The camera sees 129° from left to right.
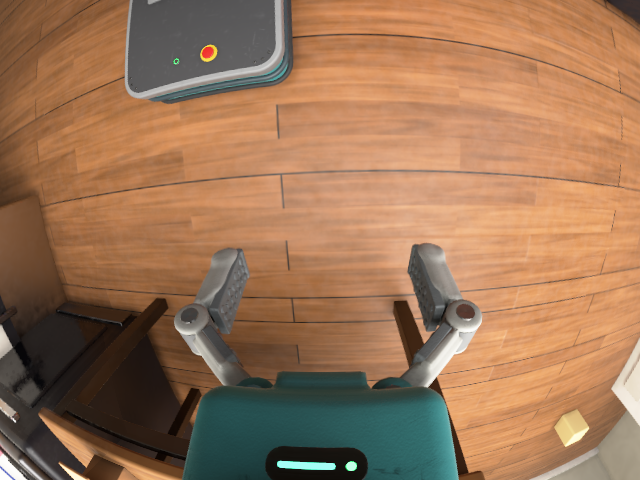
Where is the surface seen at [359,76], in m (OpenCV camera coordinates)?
(0.130, -0.537, 0.826)

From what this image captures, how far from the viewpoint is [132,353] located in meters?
1.062

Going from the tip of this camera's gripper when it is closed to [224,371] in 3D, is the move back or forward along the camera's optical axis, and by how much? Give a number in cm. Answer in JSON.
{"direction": "back", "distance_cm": 4.5}

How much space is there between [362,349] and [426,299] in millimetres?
1183

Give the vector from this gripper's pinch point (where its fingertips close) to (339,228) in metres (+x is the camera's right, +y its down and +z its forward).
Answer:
(0.066, -0.049, 0.882)

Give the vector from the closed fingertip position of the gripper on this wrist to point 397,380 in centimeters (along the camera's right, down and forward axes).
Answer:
(1.7, 2.9, -5.3)

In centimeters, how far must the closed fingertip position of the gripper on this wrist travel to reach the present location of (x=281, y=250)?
93.3

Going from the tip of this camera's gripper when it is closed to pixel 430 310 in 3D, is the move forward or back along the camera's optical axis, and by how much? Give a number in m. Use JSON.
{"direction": "back", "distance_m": 0.030}

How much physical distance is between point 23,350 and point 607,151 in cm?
291.1

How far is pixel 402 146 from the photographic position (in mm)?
895

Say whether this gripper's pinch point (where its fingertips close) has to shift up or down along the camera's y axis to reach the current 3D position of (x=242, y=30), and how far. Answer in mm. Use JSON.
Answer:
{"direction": "up", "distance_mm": 532}

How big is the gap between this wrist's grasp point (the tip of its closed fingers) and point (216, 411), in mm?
79

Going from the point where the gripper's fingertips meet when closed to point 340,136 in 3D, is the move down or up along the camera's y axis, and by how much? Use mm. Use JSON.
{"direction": "up", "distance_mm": 349}

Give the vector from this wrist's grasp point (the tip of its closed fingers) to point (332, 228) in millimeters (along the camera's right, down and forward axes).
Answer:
(41, -49, 883)

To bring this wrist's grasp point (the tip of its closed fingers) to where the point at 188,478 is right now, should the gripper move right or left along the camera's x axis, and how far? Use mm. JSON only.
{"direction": "left", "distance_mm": 29}

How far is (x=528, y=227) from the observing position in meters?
0.954

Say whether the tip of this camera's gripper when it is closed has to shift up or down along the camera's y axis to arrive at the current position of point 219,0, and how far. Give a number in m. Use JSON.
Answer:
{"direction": "up", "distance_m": 0.636}

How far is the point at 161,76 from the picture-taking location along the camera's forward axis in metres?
0.602

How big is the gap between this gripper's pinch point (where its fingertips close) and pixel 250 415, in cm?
7.7

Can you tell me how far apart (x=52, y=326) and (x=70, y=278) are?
31.3 cm
